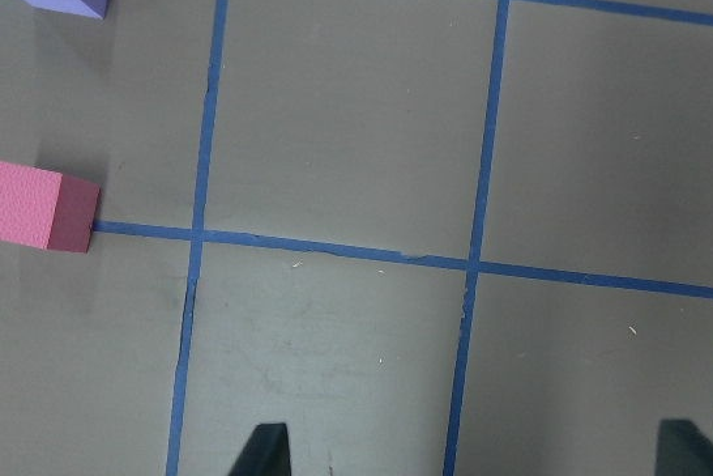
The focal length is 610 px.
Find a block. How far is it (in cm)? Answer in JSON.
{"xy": [47, 208], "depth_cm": 46.2}
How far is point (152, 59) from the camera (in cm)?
51.9
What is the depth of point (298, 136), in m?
0.525
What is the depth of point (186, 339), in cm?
52.6
